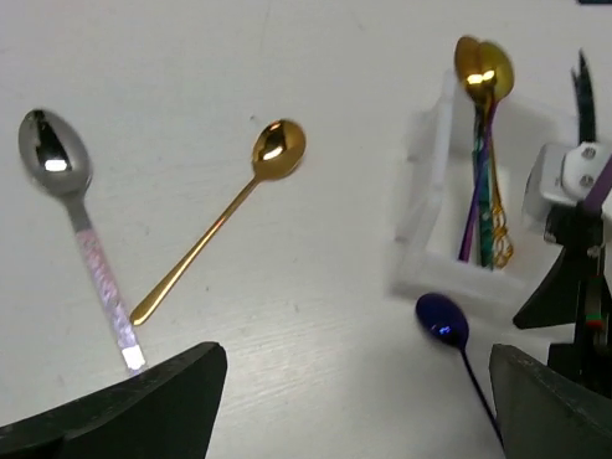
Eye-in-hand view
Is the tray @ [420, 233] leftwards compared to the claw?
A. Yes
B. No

B. No

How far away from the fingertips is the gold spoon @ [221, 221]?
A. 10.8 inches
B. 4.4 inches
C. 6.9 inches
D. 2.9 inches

A. 10.8 inches

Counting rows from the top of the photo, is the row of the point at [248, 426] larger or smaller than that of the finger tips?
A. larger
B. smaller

A. larger

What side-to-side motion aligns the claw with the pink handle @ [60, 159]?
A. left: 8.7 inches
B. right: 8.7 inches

A. left: 8.7 inches

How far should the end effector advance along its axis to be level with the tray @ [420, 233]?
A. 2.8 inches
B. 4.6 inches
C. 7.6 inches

C. 7.6 inches

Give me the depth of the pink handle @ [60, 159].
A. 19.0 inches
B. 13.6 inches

B. 13.6 inches

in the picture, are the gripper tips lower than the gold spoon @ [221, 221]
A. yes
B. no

A. yes

